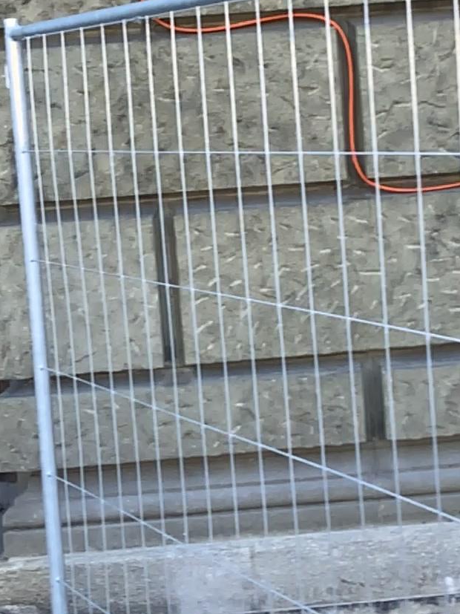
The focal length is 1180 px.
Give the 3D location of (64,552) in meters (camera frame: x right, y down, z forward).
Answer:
(-0.48, 0.72, 3.66)

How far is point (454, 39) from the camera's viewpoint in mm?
1912

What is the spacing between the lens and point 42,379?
3422 mm

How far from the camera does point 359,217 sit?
11.0 feet

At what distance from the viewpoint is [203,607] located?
3.54 metres

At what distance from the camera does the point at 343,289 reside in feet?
11.1

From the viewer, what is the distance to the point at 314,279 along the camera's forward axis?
11.2 feet

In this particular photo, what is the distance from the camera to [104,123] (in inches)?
117

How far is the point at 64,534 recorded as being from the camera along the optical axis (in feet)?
12.1

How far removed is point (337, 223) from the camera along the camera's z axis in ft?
11.0
